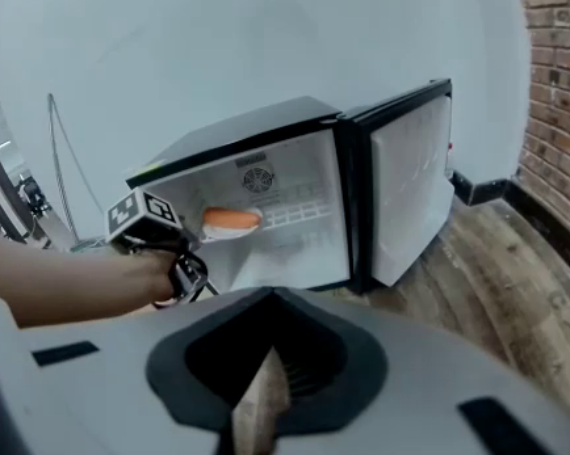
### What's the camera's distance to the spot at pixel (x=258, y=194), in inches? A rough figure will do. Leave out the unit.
23

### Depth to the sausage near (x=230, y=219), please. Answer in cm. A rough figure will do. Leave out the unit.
47

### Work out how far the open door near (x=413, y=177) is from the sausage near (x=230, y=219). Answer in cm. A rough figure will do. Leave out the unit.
44

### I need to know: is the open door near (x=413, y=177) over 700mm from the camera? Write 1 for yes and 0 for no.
0

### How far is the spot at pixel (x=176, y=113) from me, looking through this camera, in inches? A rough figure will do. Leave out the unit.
22

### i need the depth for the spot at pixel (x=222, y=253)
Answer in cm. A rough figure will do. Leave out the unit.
63

